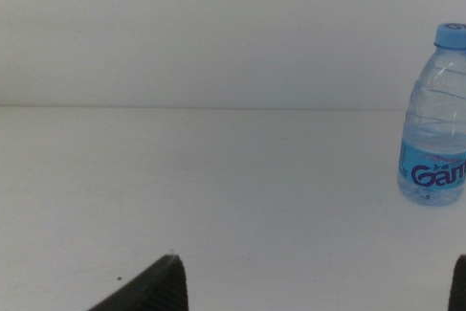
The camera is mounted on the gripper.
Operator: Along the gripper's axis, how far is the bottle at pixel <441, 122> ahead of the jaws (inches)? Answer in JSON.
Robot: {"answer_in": 11.1}
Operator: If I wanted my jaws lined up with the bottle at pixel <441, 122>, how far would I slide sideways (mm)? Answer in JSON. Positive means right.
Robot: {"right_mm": 124}
